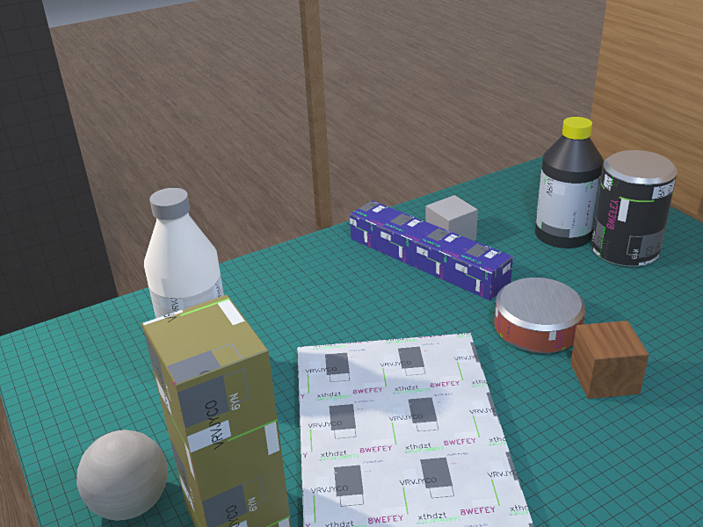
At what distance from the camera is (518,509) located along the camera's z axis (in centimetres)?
58.0

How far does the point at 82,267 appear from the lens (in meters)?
2.257

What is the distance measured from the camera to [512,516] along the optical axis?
1.888ft

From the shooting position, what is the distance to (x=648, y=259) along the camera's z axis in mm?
850

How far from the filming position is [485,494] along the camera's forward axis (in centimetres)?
59.2

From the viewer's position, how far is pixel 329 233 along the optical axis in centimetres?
94.1

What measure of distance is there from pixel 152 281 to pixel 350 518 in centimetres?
24.8

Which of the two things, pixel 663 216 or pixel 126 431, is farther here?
pixel 663 216

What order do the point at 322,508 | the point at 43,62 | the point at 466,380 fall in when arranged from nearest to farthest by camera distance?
the point at 322,508 → the point at 466,380 → the point at 43,62

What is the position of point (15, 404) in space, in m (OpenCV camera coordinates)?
(-0.309, 0.129, 0.715)

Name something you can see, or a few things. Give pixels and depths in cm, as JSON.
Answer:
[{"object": "block", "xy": [609, 359], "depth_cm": 66.7}, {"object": "box", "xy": [432, 249], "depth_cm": 84.0}, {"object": "cube", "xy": [453, 216], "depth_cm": 88.0}, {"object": "can", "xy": [539, 314], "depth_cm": 73.8}]

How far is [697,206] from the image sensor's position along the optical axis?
1.003m

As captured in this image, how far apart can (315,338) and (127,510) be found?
0.263 m

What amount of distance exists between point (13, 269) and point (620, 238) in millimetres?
1798

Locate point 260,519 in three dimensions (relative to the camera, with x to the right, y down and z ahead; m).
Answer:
(-0.064, 0.181, 0.551)

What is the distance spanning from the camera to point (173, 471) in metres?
0.642

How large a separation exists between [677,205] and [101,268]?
5.642 feet

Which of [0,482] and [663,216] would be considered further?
[0,482]
